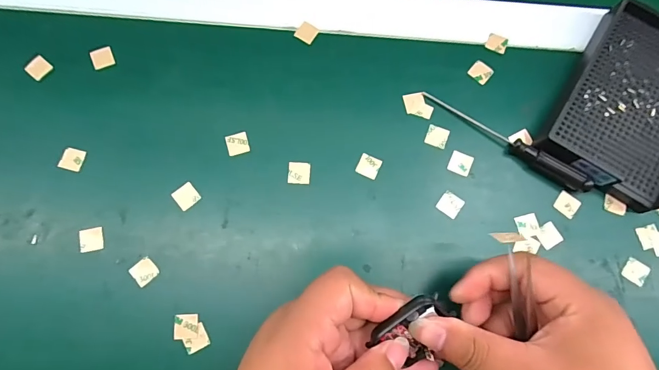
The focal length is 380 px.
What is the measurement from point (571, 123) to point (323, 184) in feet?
0.60

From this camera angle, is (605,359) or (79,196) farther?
(79,196)

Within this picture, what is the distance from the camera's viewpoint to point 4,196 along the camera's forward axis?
26.8cm

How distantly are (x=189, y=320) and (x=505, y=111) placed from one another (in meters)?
0.27

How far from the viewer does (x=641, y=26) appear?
0.29 m

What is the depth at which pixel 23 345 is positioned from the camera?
0.801 feet

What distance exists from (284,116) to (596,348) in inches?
9.10

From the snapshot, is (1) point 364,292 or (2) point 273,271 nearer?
(1) point 364,292

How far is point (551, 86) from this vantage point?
11.64 inches

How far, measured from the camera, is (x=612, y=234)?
0.27 meters

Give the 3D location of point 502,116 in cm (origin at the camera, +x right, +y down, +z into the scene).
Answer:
(13.1, -5.2, 28.9)

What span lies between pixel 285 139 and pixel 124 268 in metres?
0.14

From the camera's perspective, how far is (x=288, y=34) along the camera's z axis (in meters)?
0.30

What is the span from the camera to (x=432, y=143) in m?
0.28

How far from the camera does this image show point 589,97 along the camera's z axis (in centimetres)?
27.8

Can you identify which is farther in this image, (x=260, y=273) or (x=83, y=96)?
(x=83, y=96)

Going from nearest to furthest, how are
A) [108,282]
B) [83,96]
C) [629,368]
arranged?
1. [629,368]
2. [108,282]
3. [83,96]

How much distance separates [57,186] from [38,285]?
0.07 meters

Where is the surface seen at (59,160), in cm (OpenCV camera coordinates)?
(-19.4, -1.8, 27.6)

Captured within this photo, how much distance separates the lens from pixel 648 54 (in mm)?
286

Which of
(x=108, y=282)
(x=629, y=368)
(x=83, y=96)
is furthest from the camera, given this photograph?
(x=83, y=96)

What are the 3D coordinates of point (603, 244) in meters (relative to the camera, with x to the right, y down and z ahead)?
(0.193, 0.042, 0.269)

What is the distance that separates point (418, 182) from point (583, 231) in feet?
0.39
